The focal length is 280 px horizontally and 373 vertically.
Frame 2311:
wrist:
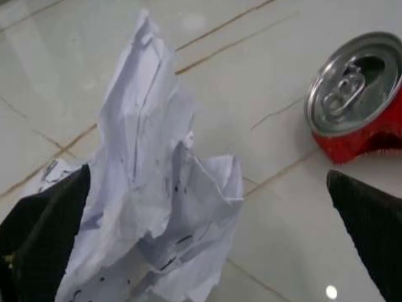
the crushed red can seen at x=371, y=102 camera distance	15.3cm
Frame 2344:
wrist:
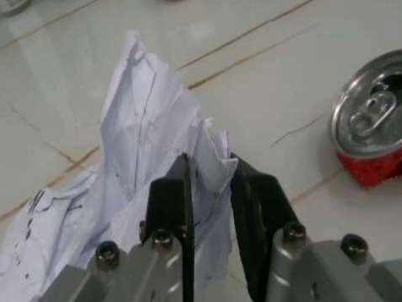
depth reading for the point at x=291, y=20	28.4cm
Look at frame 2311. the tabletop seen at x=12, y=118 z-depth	26.1cm
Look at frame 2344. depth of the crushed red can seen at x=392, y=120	15.0cm
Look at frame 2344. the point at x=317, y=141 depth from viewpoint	19.3cm
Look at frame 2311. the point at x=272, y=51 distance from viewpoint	25.3cm
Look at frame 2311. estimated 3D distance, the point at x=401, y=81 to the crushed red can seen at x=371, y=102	1.4cm
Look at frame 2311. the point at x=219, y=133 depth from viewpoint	20.7cm
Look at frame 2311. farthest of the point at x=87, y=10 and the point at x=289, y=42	The point at x=87, y=10
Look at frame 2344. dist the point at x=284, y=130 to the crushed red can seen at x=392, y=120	6.7cm
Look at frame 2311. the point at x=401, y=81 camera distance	14.4cm
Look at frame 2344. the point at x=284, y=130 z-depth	20.4cm
